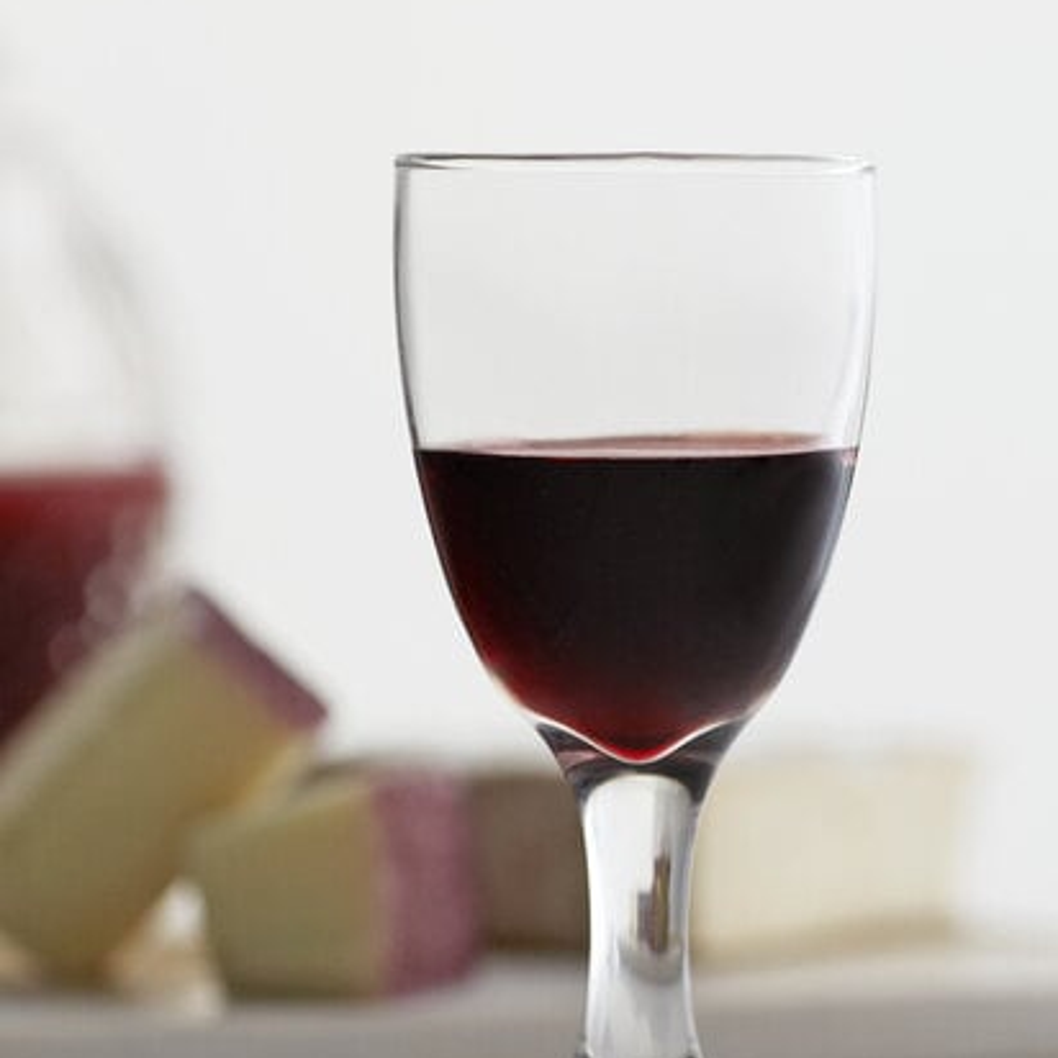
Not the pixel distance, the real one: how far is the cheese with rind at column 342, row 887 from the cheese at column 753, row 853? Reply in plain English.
Somewhere around 0.072 m.
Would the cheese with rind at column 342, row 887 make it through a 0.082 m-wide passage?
yep
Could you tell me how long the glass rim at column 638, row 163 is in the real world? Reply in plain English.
Maybe 0.053 m.
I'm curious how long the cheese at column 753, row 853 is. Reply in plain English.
Looks like 0.069 m.
